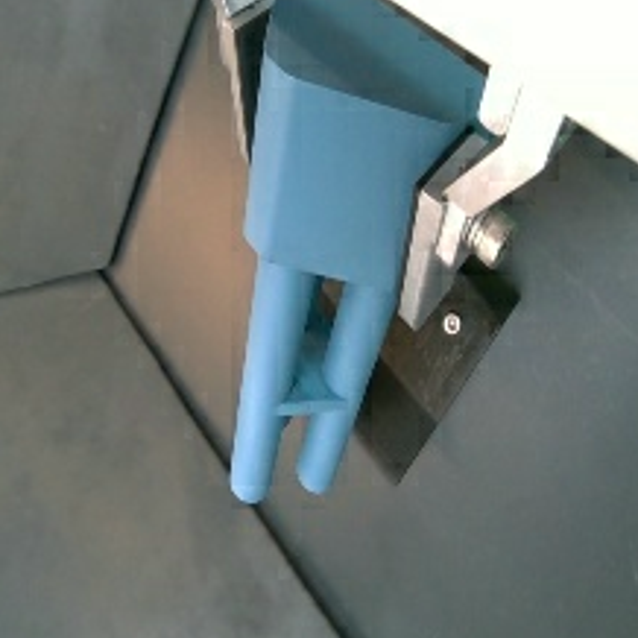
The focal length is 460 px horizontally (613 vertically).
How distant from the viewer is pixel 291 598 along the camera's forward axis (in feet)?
1.150

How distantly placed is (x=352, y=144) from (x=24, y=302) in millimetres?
428

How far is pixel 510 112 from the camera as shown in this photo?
0.298 ft

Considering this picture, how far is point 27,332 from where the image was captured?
422mm

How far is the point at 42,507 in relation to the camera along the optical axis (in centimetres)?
37.0

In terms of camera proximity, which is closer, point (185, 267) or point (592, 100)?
point (592, 100)

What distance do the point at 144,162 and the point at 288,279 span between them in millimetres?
309

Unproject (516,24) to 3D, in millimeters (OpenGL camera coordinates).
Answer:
(30, 34, -68)

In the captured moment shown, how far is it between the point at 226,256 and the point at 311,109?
0.863ft

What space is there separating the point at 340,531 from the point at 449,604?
8.3cm

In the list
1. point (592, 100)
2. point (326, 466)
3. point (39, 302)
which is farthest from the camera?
point (39, 302)

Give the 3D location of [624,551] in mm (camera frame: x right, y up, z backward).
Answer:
(169, -96, -254)

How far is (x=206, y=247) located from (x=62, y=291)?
16.7 centimetres

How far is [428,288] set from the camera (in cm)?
12.7

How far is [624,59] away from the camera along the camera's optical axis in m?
0.060

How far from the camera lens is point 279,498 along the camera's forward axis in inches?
14.55

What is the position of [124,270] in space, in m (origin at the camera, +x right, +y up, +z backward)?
(-0.185, 0.035, -0.430)

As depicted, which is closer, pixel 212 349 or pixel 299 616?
pixel 299 616

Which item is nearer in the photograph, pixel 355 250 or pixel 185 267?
pixel 355 250

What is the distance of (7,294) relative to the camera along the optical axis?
0.437 meters

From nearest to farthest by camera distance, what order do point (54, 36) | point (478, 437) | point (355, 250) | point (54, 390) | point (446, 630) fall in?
point (355, 250)
point (478, 437)
point (446, 630)
point (54, 36)
point (54, 390)

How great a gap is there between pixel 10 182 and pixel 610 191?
44.9cm

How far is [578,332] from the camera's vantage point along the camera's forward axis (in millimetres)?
253
